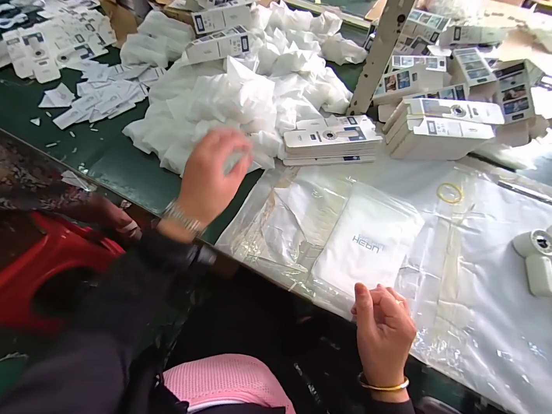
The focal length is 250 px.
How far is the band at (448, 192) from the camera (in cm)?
50.2
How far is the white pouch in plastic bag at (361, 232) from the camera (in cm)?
44.9
